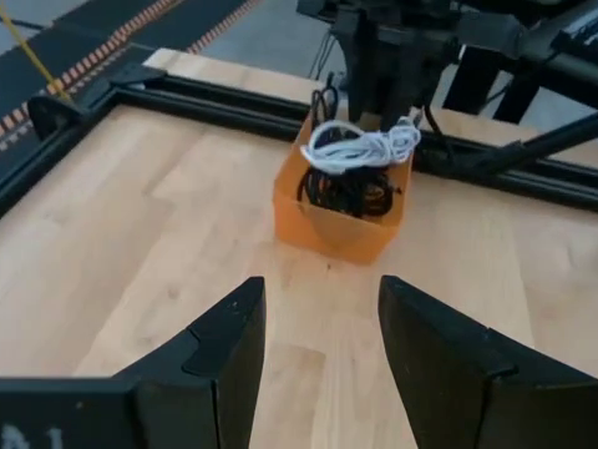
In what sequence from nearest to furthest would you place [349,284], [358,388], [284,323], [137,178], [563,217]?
[358,388] < [284,323] < [349,284] < [137,178] < [563,217]

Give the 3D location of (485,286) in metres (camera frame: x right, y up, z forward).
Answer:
(0.189, -0.063, 0.415)

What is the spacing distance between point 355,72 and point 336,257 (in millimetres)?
177

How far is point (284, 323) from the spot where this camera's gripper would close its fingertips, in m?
0.259

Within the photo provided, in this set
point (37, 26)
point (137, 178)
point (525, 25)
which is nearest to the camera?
point (137, 178)

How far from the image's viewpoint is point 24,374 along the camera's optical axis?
0.981 ft

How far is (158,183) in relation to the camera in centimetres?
45.8

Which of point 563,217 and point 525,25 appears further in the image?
point 525,25

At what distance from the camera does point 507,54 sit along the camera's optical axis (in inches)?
11.10

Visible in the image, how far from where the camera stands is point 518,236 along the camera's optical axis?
1.548 ft

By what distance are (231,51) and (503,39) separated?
239.3 centimetres

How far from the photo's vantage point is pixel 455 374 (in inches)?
2.69

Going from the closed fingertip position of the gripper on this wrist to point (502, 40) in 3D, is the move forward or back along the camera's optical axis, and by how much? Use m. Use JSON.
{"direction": "forward", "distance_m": 0.162}

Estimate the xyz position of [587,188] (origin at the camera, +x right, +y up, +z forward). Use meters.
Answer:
(0.371, 0.046, 0.530)

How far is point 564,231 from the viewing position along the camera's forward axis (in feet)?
1.597

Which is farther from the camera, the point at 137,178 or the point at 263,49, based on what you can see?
the point at 263,49

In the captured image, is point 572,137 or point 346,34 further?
point 572,137

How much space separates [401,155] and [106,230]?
0.993ft

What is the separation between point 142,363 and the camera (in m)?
0.060

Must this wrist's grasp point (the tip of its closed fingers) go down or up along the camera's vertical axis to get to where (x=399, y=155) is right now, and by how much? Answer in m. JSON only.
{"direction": "up", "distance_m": 0.085}

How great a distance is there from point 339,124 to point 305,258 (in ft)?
0.447

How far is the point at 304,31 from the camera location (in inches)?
106.40

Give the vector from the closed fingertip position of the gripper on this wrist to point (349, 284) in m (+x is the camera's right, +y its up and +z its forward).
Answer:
(0.043, -0.039, 0.286)

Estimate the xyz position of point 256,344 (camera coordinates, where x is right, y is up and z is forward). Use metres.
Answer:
(-0.009, -0.026, 0.086)

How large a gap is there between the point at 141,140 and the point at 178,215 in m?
0.143

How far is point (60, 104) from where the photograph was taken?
1.559 feet

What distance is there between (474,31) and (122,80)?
46.0 centimetres
